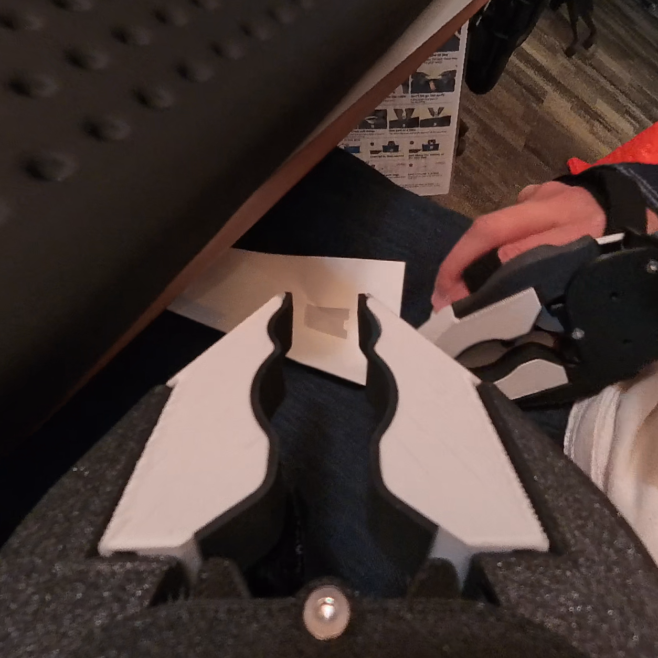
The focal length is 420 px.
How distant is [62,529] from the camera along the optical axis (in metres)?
0.06

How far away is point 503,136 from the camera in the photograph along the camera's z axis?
1.84 meters

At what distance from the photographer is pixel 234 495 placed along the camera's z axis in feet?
0.23

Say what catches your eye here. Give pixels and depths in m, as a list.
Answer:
- white paper sheet (335, 282): 0.264 m

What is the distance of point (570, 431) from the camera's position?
23.4cm

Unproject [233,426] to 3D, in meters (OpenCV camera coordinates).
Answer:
(-0.019, 0.019, 0.082)

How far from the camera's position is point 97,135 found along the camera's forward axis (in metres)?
0.12

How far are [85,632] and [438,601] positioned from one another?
0.145ft

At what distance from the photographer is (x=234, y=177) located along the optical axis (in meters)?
0.14

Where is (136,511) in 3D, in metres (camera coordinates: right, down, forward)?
(-0.030, 0.029, 0.066)

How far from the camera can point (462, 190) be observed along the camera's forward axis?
4.976 ft

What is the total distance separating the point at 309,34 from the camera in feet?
0.60
